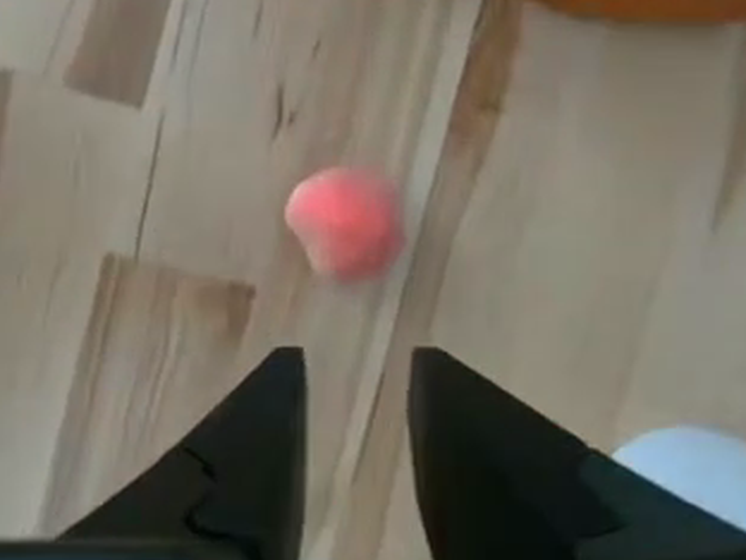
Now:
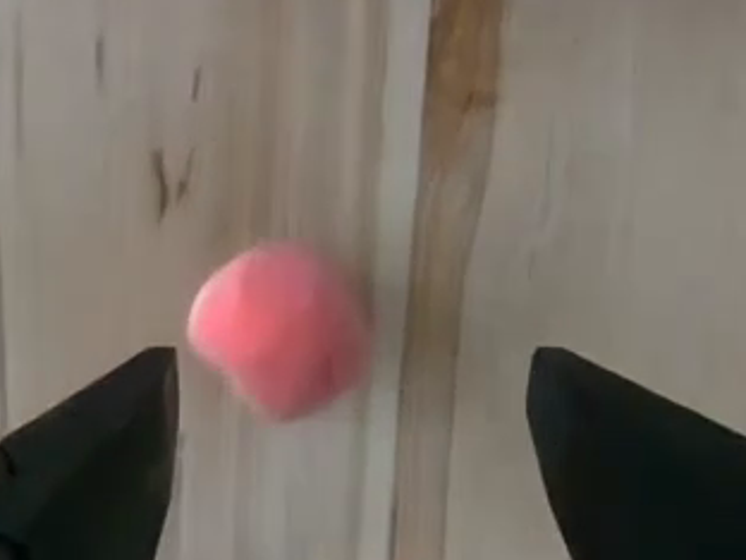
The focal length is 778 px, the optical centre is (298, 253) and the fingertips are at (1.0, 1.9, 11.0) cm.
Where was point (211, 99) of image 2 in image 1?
[323, 63]
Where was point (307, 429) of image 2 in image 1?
[340, 298]
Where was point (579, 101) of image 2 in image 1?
[550, 122]
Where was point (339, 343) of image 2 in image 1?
[381, 238]
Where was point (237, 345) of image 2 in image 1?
[321, 224]
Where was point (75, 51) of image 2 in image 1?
[243, 9]
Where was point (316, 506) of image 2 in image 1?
[335, 353]
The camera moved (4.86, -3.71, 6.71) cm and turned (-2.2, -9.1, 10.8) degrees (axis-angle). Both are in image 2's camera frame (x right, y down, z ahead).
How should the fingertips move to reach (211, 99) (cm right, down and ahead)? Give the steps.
Match in image 1: (323, 63)
Lens distortion: small
Corrected for the turn = (323, 63) rotated by (2.2, 9.1, -10.8) degrees = (408, 15)
Disparity in x = 408 - 211 = 197 px
Pixels from centre = 408 - 298 = 110 px
Depth = (focal length · move right - pixels from centre · move ahead) / disparity = (778 · 4.86 - 110 · 6.71) / 197 = (3781.08 - 738.1) / 197 = 3042.98 / 197 = 15.4 cm
Right of the camera = (x - centre x) · depth / focal length = (211 - 298) · 15.4 / 778 = -1.7 cm
Down from the camera = (y - centre y) · depth / focal length = (99 - 253) · 15.4 / 778 = -3.0 cm
From the fingertips = (right, down, depth) - fingertips = (-1.7, -3.0, 15.4) - (1.0, 1.9, 11.0) = (-2.7, -4.9, 4.4) cm
If I closed now, would that point be between the fingertips? no
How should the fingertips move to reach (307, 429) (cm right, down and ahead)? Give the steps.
Match in image 1: (340, 298)
Lens distortion: small
Corrected for the turn = (340, 298) rotated by (2.2, 9.1, -10.8) degrees = (470, 248)
Disparity in y = 248 - 429 = -181 px
Pixels from centre = 248 - 253 = -5 px
Depth = (focal length · move down - pixels from centre · move ahead) / disparity = (778 · (-3.71) - (-5) · 6.71) / (-181) = (-2886.38 - (-33.55)) / (-181) = -2852.83 / (-181) = 15.8 cm
Right of the camera = (x - centre x) · depth / focal length = (307 - 298) · 15.8 / 778 = 0.2 cm
Down from the camera = (y - centre y) · depth / focal length = (429 - 253) · 15.8 / 778 = 3.6 cm
From the fingertips = (right, down, depth) - fingertips = (0.2, 3.6, 15.8) - (1.0, 1.9, 11.0) = (-0.8, 1.7, 4.8) cm
If I closed now, would that point be between the fingertips? no
